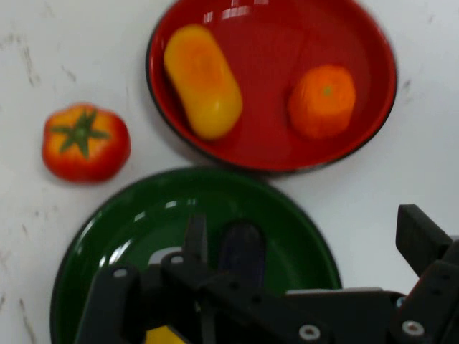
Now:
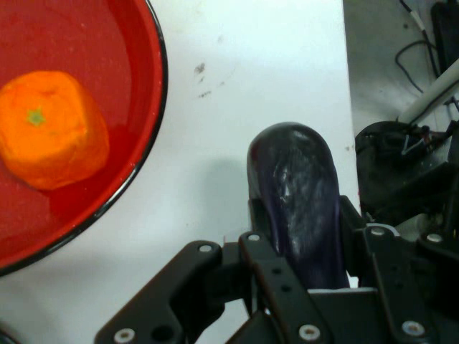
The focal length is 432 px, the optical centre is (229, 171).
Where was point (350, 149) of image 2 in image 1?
out of view
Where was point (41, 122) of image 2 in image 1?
[330, 94]
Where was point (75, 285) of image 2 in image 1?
[319, 197]
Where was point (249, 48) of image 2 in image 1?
[441, 77]
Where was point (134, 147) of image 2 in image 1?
[372, 121]
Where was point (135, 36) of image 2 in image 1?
[374, 57]
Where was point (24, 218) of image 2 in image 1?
[293, 153]
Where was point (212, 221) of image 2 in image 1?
[408, 179]
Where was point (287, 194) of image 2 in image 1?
out of view
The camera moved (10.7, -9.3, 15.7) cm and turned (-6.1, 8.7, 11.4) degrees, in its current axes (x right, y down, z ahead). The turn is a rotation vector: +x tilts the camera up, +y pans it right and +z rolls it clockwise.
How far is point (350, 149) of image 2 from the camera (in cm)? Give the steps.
Match in image 1: out of view, so can't triangulate
Estimated depth ≈ 29.3 cm
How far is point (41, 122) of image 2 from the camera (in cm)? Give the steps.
Match in image 1: (330, 94)
Lens distortion: small
Corrected for the turn = (330, 94) rotated by (6.1, -8.7, -11.4) degrees = (243, 36)
Parallax in x = 243 - 41 = 202 px
Pixels from centre = 243 - 229 = 14 px
Depth = (focal length * move right - pixels from centre * move ahead) / parallax = (432 * 10.7 - 14 * 15.7) / 202 = (4622.4 - 219.8) / 202 = 4402.6 / 202 = 21.8 cm
